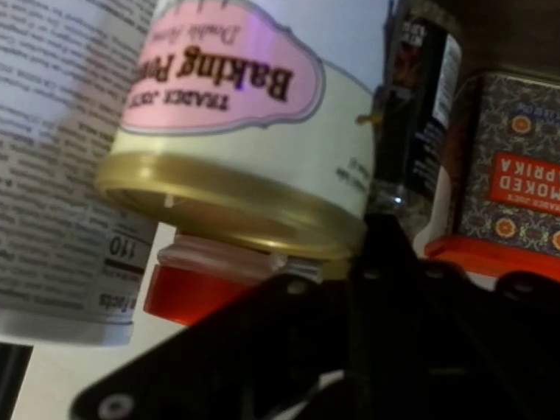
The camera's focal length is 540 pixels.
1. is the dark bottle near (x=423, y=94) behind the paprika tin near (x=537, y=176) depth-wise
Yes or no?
No.
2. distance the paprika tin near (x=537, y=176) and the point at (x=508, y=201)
Approximately 1.6 centimeters.
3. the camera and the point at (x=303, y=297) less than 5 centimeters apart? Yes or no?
No.
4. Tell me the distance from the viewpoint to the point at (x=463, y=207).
Roughly 22.0 centimeters.
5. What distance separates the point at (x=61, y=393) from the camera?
Its depth is about 48.8 centimeters.
